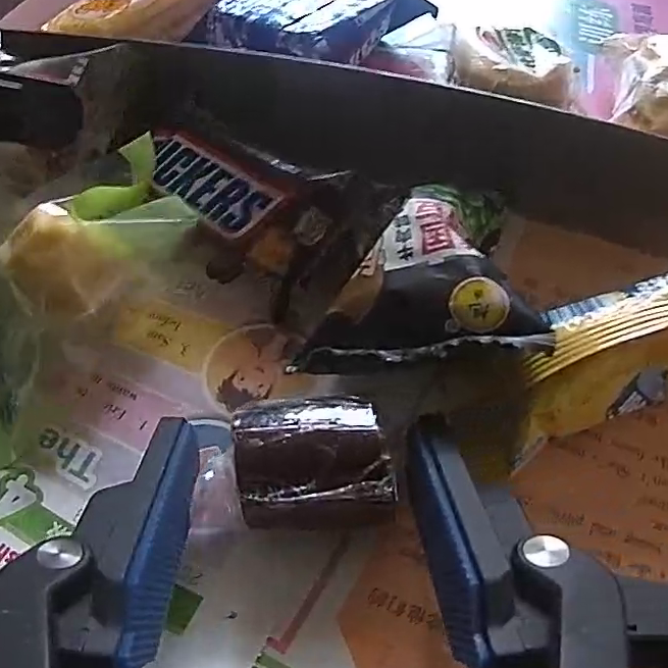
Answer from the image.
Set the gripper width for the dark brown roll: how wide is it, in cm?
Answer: 2.8
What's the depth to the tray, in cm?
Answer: 14.8
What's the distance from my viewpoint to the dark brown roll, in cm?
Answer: 10.7
